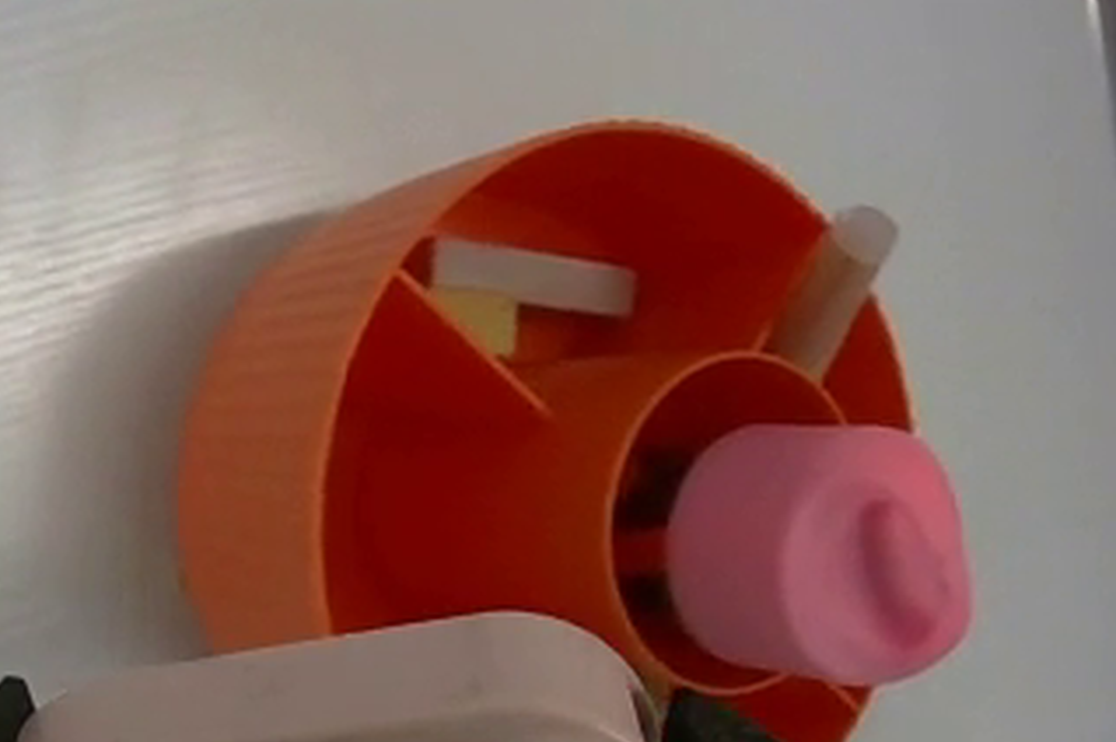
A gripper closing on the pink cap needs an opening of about 0.045 meters.
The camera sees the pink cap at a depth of 0.209 meters.
